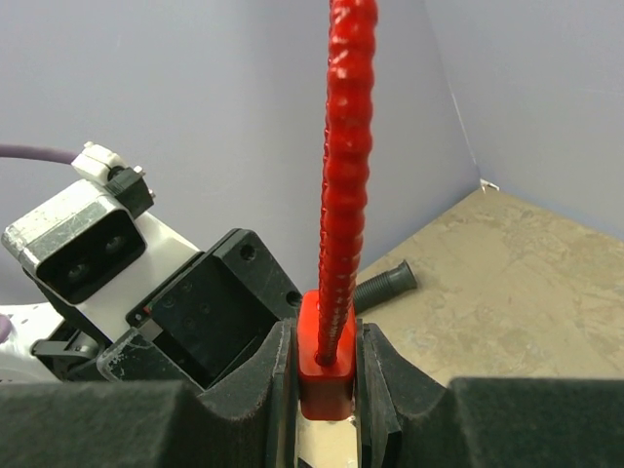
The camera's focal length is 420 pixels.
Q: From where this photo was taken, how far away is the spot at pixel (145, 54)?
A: Around 65.1 centimeters
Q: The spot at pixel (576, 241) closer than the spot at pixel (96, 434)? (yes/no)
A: No
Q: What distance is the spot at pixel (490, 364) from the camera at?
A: Around 57.5 centimeters
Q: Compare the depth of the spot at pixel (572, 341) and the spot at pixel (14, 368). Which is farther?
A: The spot at pixel (572, 341)
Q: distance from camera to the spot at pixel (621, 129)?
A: Around 52.0 centimeters
